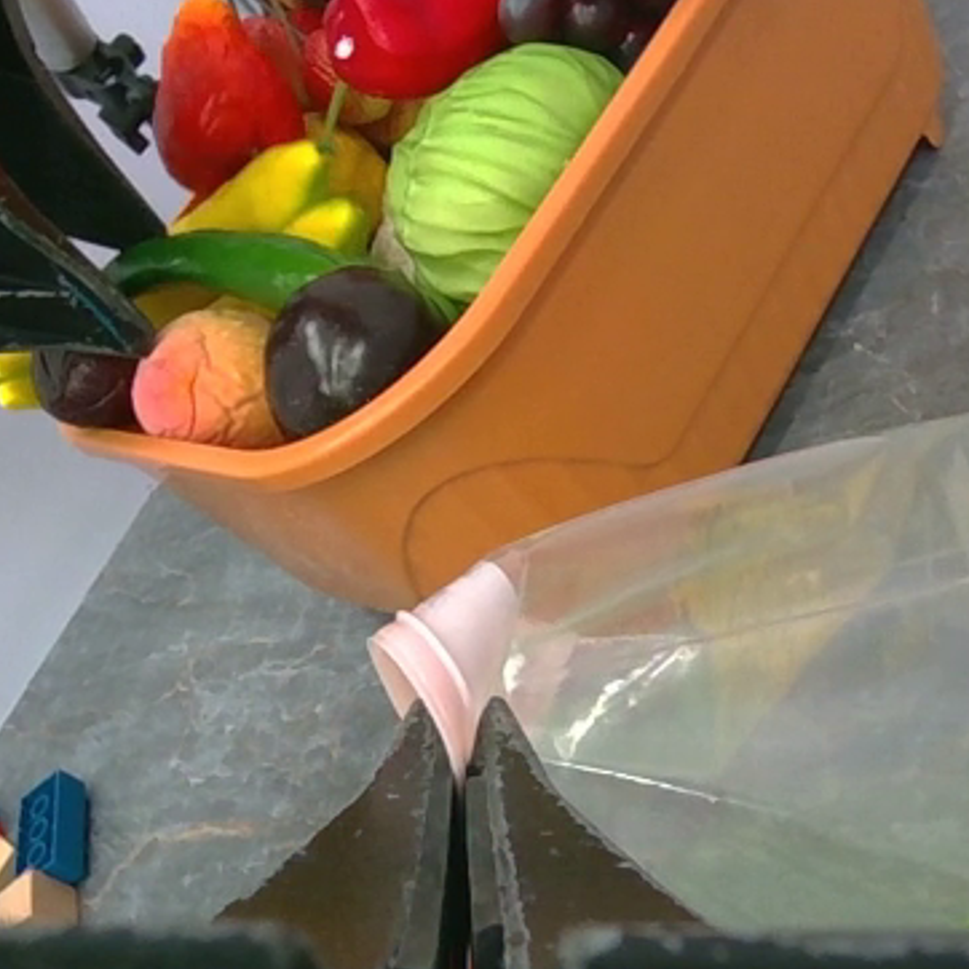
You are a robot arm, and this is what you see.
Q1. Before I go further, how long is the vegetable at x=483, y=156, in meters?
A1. 0.081

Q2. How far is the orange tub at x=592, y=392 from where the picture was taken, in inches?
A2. 14.8

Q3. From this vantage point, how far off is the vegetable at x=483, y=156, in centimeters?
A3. 35.5

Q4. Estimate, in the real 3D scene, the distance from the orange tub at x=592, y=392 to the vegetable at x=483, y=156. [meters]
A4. 0.080

